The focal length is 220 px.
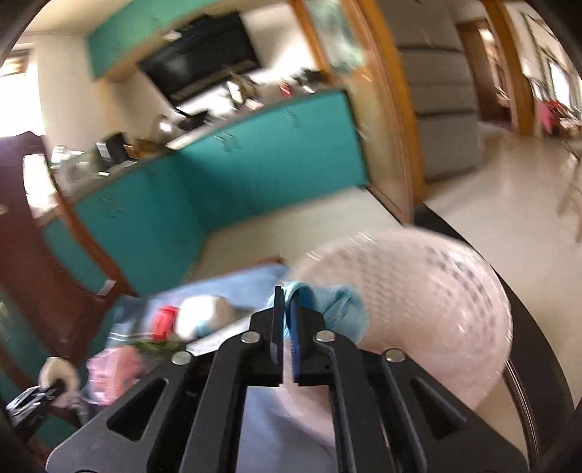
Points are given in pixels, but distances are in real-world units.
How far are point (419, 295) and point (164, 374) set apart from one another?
0.36 m

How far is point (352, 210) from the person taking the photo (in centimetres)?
140.4

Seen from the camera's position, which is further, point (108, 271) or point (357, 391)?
point (108, 271)

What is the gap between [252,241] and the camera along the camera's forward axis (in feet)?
4.80

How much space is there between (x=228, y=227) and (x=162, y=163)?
2.293 feet

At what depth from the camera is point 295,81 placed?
1526 millimetres

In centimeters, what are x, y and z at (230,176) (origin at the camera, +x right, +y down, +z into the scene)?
(-39.7, -41.3, 148.4)

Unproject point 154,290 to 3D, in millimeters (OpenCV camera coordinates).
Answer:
(-664, 270, 945)

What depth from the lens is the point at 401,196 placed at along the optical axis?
101.6 centimetres

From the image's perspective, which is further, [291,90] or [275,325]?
[291,90]

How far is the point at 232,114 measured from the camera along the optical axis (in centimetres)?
145.4

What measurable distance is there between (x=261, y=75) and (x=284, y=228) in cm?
131.0

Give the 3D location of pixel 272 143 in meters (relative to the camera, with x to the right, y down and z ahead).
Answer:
(-0.104, -0.610, 1.382)

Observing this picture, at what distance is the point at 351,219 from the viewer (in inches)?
51.96

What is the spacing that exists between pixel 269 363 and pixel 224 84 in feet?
6.49

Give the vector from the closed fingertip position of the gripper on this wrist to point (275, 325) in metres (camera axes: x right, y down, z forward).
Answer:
(-0.006, 0.001, -0.039)

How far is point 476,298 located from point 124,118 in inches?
96.36

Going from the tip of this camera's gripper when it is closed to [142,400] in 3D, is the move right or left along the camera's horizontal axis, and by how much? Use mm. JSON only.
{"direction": "left", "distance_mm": 47}

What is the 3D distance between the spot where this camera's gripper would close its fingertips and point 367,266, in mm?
234

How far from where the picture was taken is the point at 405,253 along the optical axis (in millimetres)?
303

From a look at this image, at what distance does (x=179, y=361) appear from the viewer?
6.2 centimetres

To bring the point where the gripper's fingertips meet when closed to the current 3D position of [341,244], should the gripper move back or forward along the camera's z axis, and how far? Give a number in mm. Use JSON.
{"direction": "forward", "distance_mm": 189}

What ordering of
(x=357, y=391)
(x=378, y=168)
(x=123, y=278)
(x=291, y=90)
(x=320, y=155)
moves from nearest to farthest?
(x=357, y=391) → (x=123, y=278) → (x=378, y=168) → (x=320, y=155) → (x=291, y=90)

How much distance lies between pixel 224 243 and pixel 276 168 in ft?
2.11

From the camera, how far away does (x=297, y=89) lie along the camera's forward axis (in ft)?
5.19

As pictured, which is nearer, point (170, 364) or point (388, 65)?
point (170, 364)

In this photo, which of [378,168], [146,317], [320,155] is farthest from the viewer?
[320,155]
